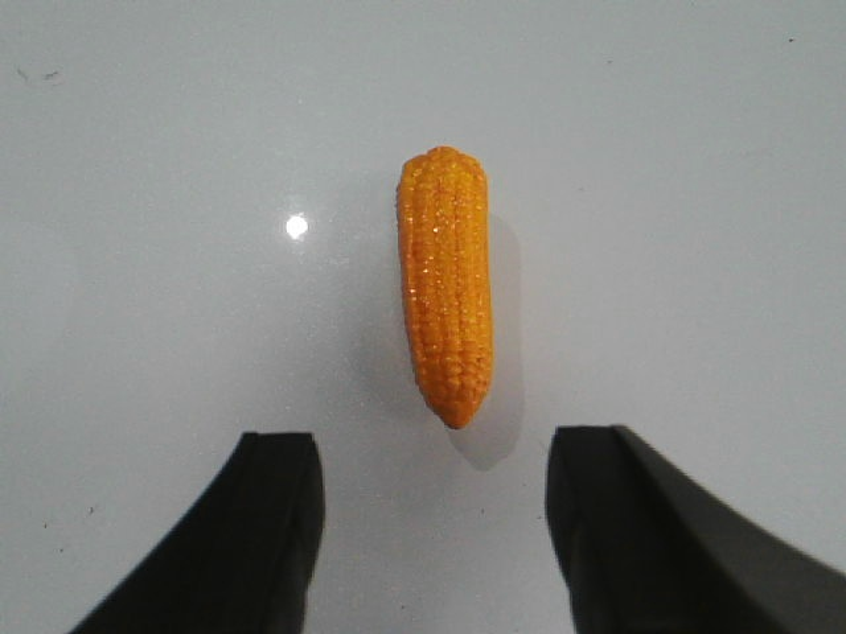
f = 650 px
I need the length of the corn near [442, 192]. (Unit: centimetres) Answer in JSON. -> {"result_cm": 13.5}
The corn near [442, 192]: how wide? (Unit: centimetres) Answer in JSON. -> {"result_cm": 3.9}
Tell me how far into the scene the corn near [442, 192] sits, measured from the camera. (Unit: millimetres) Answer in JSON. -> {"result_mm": 308}
